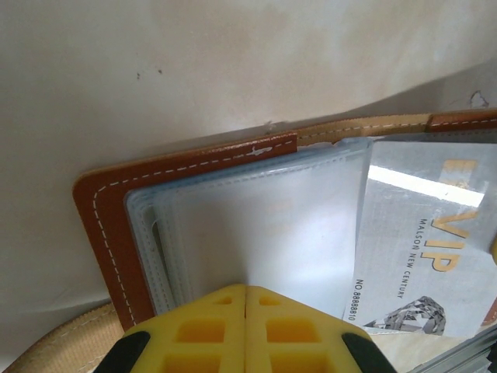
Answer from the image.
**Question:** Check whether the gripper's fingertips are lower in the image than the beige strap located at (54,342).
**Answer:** no

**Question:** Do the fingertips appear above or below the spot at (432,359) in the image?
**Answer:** above

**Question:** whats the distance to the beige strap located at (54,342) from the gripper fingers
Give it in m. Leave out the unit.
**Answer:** 0.054

